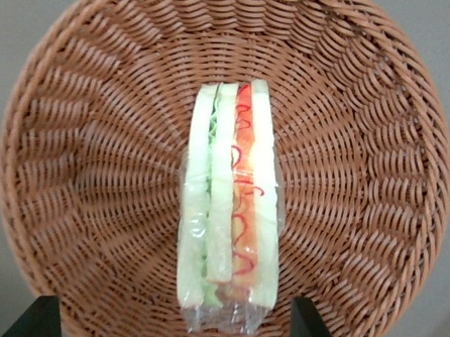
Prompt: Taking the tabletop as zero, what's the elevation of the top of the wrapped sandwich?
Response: 131 mm

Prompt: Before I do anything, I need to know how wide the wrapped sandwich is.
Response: 51 mm

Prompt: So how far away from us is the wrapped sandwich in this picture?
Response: 184 mm

